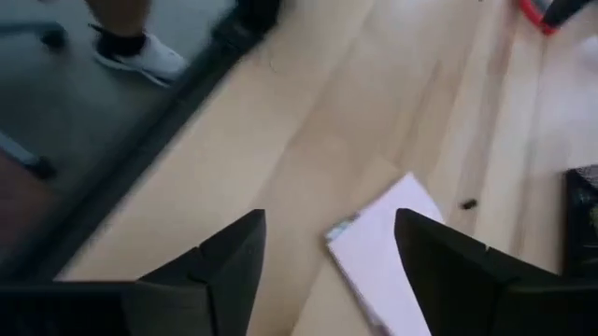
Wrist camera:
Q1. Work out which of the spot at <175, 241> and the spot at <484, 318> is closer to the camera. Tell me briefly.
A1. Should be the spot at <484, 318>.

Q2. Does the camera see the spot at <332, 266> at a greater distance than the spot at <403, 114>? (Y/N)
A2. N

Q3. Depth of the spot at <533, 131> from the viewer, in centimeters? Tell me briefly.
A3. Looks like 27.3 centimeters.

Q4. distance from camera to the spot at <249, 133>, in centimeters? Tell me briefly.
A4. The depth is 15.3 centimeters.

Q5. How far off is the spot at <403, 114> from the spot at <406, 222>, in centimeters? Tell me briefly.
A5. I'd say 12.9 centimeters.

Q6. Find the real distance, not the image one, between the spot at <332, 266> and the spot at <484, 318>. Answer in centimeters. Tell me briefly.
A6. It comes to 9.8 centimeters.

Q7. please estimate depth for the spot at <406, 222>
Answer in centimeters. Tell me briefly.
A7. That's 9.3 centimeters.

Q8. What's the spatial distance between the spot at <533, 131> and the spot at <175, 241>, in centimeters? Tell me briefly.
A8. It's about 31.1 centimeters.

